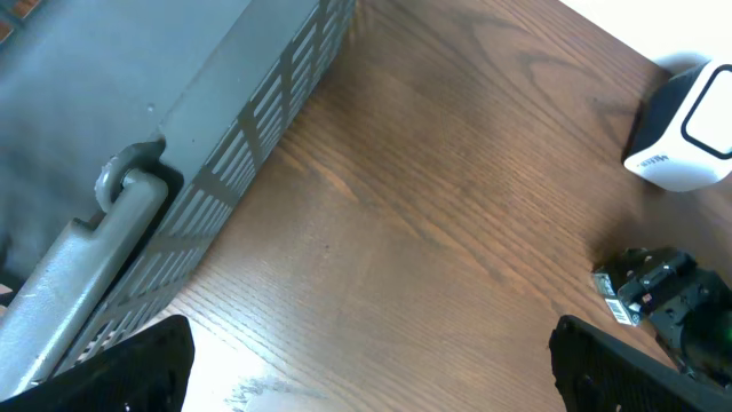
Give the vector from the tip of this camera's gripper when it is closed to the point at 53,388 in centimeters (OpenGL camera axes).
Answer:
(-5.3, 0.2, 3.2)

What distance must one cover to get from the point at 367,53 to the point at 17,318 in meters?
0.374

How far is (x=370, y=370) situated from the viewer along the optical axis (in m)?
0.369

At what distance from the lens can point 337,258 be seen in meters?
0.378

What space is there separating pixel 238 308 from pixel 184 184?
234 millimetres

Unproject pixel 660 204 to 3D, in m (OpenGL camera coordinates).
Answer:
(0.356, 0.003, -0.449)

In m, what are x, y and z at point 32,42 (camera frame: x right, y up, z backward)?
(-0.317, 0.154, -0.347)

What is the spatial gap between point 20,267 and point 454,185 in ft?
1.369

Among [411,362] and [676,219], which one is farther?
[676,219]

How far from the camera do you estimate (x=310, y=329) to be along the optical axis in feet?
1.198

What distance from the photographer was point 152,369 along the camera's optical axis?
8.3cm

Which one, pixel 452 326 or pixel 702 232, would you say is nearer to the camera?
pixel 452 326

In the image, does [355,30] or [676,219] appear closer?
[355,30]

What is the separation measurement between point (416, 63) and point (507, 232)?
0.216m

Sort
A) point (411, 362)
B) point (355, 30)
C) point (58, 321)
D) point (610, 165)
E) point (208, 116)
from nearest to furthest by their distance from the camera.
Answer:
1. point (58, 321)
2. point (208, 116)
3. point (411, 362)
4. point (355, 30)
5. point (610, 165)

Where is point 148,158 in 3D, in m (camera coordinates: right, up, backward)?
(-0.088, 0.019, -0.147)

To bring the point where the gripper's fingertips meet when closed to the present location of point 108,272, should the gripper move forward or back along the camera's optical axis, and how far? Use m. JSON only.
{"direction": "forward", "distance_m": 0.040}

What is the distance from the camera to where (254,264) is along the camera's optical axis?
0.364 meters

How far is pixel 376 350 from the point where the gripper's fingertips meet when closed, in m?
0.299

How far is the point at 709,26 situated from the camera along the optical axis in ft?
1.323

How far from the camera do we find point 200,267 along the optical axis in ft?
1.163

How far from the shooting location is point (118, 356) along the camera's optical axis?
7.4 centimetres

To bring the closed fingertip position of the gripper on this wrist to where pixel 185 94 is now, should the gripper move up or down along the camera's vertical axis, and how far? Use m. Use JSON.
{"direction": "up", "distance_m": 0.080}

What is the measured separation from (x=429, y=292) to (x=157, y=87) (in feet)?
1.122

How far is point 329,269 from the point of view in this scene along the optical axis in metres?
0.375

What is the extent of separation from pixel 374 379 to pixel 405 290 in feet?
0.305

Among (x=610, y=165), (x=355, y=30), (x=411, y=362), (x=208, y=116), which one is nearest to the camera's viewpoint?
(x=208, y=116)
